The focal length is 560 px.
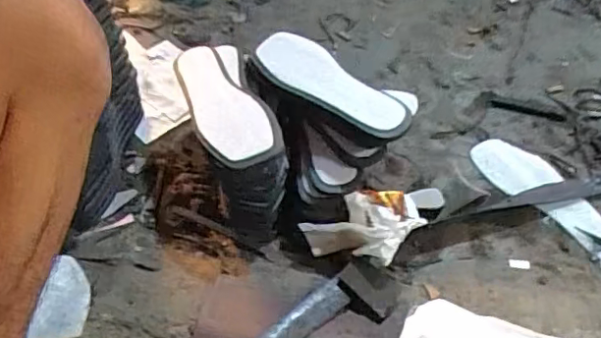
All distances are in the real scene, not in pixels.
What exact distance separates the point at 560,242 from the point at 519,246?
5.3cm

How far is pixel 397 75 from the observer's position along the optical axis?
0.975 m

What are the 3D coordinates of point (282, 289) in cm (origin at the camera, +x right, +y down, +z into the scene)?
(-2.2, 14.8, 69.2)

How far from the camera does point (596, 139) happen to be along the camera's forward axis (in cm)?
85.5

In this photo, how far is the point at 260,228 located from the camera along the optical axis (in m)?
0.762

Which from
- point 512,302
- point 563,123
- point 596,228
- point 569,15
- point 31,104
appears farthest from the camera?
point 569,15

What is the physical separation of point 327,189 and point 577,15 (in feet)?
2.127

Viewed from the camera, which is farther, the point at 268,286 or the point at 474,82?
the point at 474,82

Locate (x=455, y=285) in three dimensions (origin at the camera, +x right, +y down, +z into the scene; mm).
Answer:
(196, 147, 711)

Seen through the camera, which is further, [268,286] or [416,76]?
[416,76]

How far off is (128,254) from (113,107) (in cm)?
19.6

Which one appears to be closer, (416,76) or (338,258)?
(338,258)

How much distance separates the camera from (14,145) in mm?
355

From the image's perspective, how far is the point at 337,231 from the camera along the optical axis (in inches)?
28.34

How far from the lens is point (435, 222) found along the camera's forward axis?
0.767 m

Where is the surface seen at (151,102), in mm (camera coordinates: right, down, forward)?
(-258, -115, 973)

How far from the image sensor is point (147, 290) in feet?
2.236

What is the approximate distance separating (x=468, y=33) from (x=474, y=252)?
1.459ft

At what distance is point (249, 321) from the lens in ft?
2.100

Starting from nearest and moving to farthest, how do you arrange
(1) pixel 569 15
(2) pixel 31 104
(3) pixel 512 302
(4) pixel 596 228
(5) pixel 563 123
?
(2) pixel 31 104
(3) pixel 512 302
(4) pixel 596 228
(5) pixel 563 123
(1) pixel 569 15

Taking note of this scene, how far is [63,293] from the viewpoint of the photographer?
0.663 metres

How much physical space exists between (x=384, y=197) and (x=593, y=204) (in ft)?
0.965

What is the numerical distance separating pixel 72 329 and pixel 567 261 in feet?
2.020
